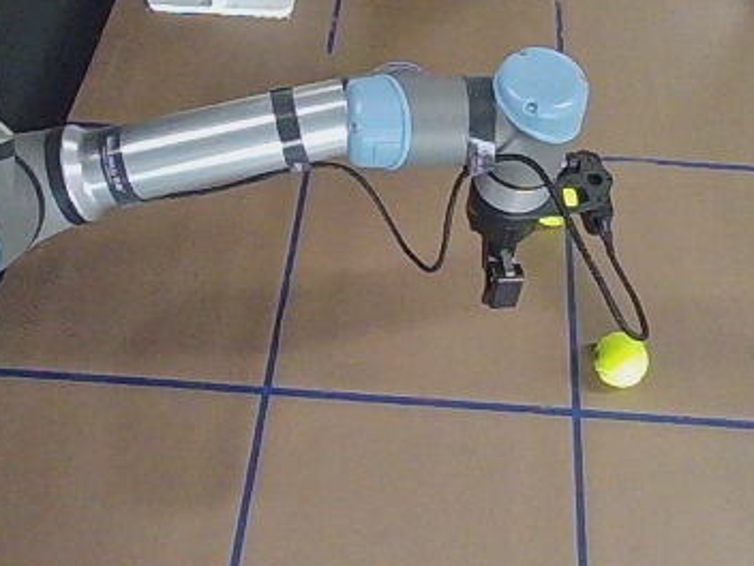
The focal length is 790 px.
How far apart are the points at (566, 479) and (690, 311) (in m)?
0.293
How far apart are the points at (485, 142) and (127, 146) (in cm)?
33.6
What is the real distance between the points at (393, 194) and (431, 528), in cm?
46.9
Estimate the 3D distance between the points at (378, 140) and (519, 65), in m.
0.127
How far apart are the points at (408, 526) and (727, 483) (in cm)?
38.8
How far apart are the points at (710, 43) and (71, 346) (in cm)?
111.6
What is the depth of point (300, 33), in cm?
138.8
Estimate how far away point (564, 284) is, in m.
1.111
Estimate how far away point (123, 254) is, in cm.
113.7
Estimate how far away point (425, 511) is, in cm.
93.7
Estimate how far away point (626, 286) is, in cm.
110.9
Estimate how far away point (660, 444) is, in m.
0.983
